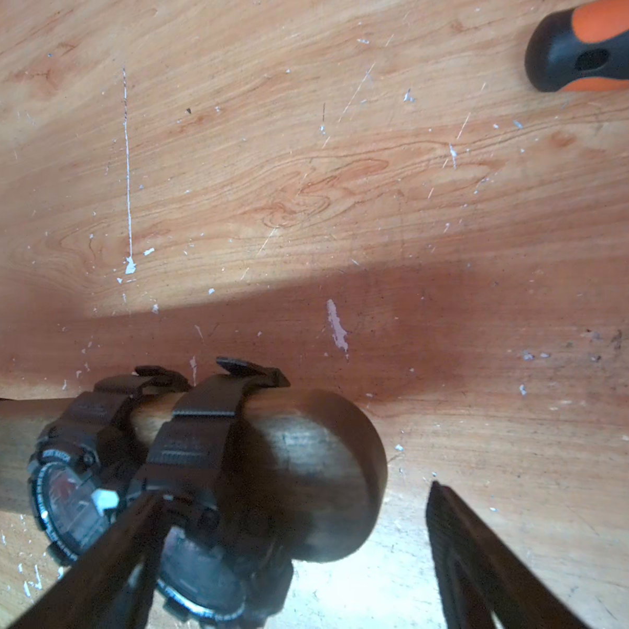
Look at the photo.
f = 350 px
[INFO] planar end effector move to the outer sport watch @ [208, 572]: Left 26 millimeters, down 20 millimeters
